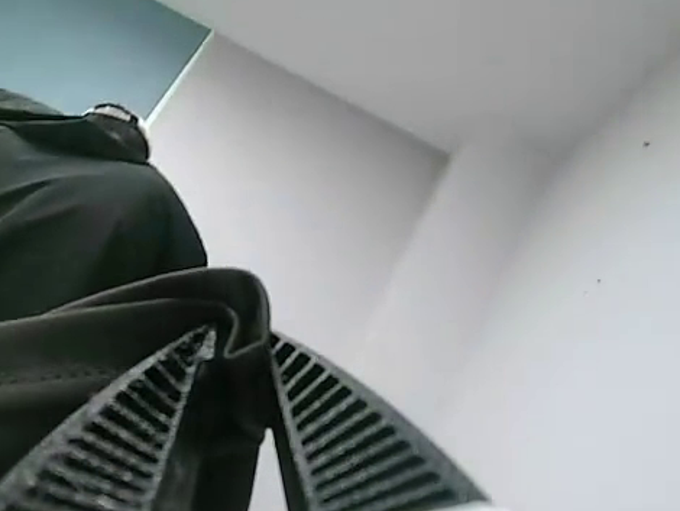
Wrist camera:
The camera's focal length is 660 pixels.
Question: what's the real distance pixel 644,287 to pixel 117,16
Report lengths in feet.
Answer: 4.9 ft

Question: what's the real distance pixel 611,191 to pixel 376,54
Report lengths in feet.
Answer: 2.2 ft

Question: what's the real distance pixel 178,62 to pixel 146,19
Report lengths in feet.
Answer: 0.6 ft

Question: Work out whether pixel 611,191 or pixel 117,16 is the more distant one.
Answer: Pixel 117,16

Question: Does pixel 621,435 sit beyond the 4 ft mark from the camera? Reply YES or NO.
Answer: NO

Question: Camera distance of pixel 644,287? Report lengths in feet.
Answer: 3.5 ft

